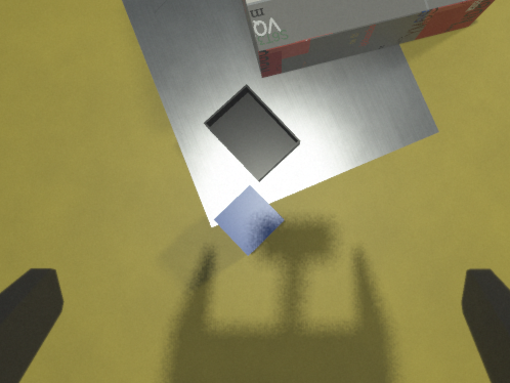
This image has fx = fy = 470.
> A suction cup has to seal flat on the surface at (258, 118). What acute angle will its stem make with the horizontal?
Approximately 90°.
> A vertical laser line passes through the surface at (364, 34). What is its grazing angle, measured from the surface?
Approximately 0°.
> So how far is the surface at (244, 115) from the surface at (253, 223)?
Approximately 10.3 cm.
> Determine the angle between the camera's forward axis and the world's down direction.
Approximately 4°.
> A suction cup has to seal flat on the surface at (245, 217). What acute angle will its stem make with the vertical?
Approximately 0°.
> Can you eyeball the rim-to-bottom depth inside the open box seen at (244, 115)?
Approximately 2.0 cm.
